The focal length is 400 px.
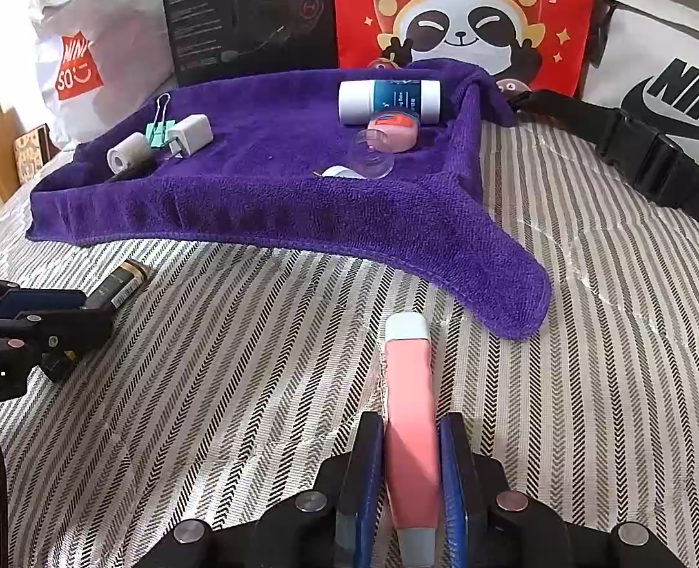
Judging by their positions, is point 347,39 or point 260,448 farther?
point 347,39

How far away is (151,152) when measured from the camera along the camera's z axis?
31.4 cm

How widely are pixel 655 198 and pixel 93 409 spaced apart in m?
0.35

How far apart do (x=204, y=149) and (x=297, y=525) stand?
0.31 m

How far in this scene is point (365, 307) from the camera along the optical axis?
16.4cm

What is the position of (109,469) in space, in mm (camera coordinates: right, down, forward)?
(-97, 67, 122)

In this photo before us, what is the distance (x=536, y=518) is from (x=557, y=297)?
0.12 meters

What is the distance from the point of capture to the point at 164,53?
15.49 inches

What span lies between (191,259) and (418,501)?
168mm

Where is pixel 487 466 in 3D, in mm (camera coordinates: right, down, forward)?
(33, 45, 86)

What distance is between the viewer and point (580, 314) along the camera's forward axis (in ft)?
0.48

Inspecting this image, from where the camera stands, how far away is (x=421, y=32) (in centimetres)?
29.8

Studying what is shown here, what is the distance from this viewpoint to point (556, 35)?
0.26 metres

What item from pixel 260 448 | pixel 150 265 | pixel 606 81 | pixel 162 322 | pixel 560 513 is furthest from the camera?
pixel 606 81

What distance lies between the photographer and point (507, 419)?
0.395ft

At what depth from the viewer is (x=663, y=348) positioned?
0.423 feet

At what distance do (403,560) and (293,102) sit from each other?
35.7cm

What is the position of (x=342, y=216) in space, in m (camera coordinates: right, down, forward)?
(-0.004, -0.030, 0.173)

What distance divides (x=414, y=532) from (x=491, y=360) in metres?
0.07

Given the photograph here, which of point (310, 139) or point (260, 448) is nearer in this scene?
point (260, 448)

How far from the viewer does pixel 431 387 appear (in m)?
0.12

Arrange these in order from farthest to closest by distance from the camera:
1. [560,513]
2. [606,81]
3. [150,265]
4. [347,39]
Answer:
[347,39] → [606,81] → [150,265] → [560,513]
